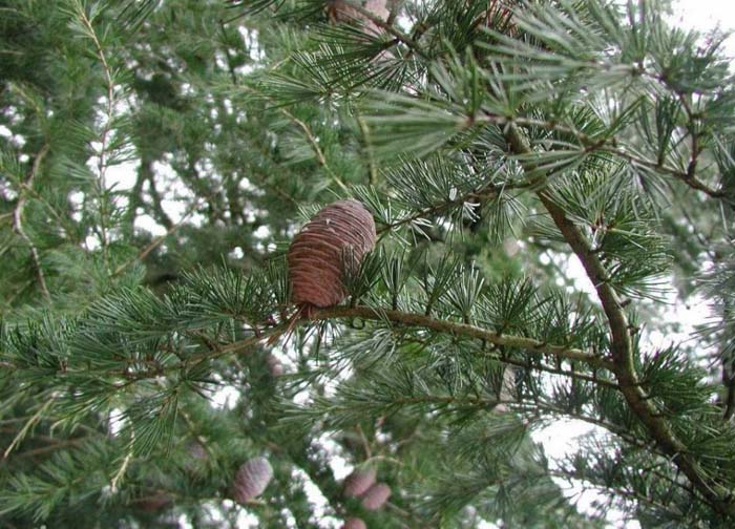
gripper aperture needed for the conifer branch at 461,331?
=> 0.8 cm.
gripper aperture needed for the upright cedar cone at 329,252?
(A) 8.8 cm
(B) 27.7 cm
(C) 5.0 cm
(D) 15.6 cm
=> C
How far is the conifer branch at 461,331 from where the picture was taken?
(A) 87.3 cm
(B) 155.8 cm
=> A
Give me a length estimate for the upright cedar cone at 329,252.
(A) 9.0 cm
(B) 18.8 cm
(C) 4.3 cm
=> A
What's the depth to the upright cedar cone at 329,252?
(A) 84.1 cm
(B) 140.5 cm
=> A
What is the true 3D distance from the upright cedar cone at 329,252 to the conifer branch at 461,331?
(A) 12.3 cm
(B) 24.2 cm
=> A
